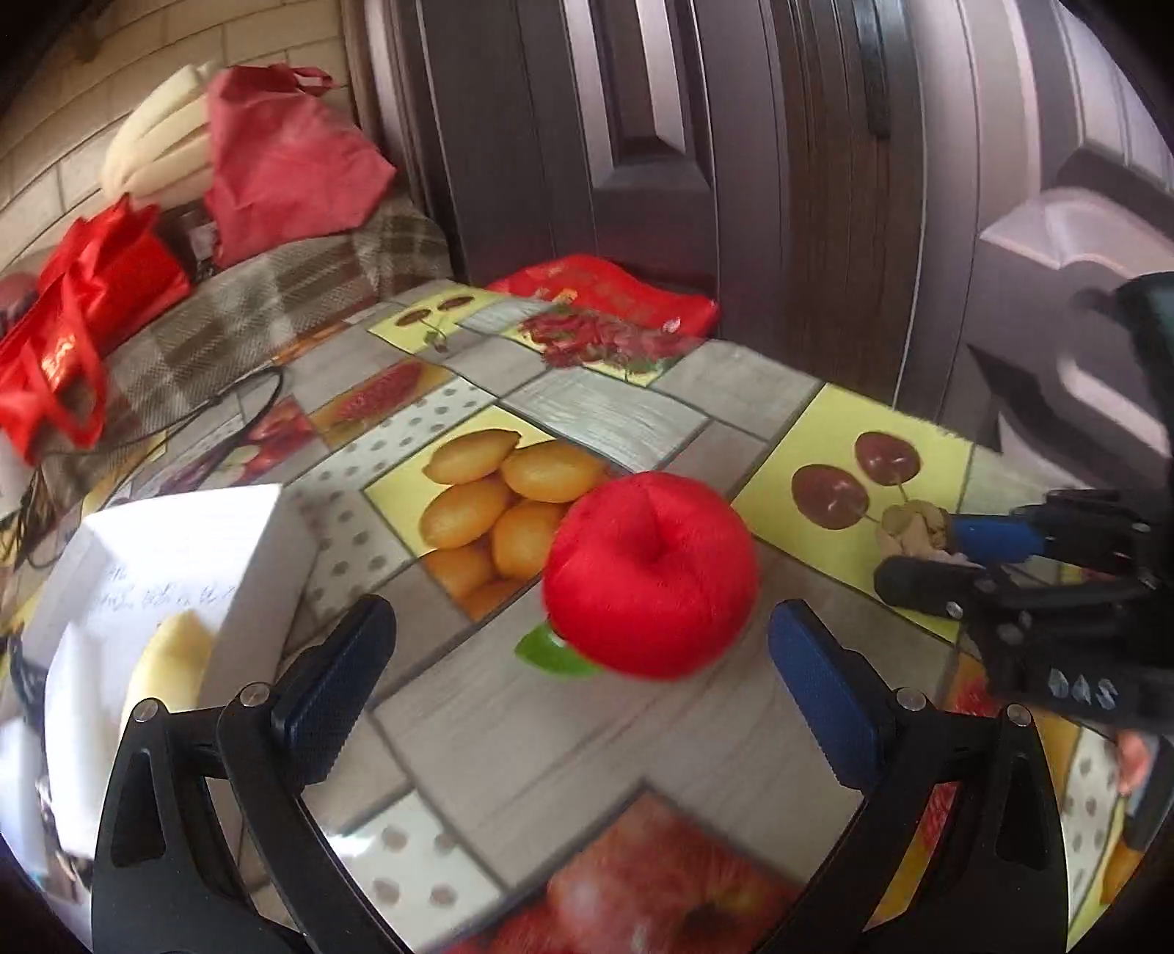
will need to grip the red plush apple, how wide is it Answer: 6.0 cm
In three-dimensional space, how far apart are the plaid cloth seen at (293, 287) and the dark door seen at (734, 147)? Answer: 56.9 cm
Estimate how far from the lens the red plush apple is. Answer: 11.5 cm
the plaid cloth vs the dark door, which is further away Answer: The plaid cloth
